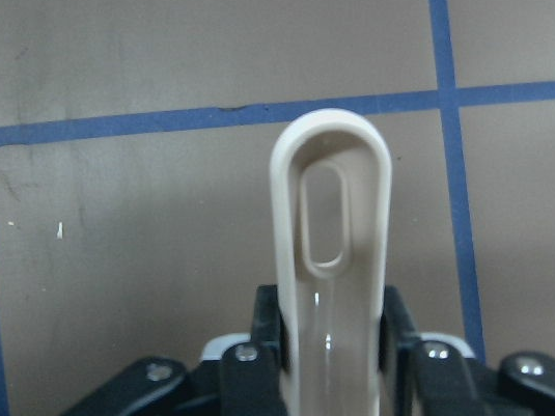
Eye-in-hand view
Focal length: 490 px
Say the depth of the surface at (543, 4). Estimated at 9.7 in.
In terms of distance to the camera, which is greater: the surface at (225, 361) or the surface at (367, 4)? That would be the surface at (367, 4).
What is the distance between the surface at (344, 44) and the surface at (367, 4), measured point to point? Around 0.9 in, point to point.
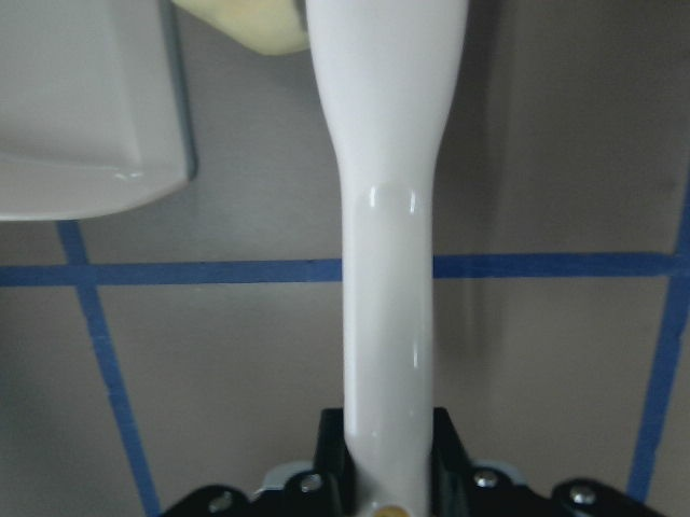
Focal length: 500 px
Say the depth of the surface at (602, 346). Estimated at 7.9 in.
In terms of distance to the camera, which is greater: the surface at (370, 45) or the surface at (133, 120)? That would be the surface at (133, 120).
What is the distance between the surface at (326, 240) and the surface at (92, 415), measured point to point? Around 5.9 in, point to point.
